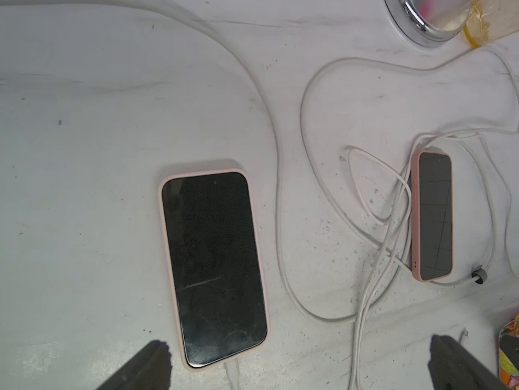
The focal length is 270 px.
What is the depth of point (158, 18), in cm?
22.1
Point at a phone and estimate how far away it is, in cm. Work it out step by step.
Location: (210, 236)
Opposite edges: (201, 172), (227, 357)
Apparent size = sqrt((227 - 201)**2 + (357 - 172)**2) = 187 px
Actual size ~ 15.2 cm
Depth = focal length * actual size / apparent size = 270 * 15.2 / 187 = 21.9 cm
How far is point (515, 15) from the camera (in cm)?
33.2
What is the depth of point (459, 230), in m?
0.380
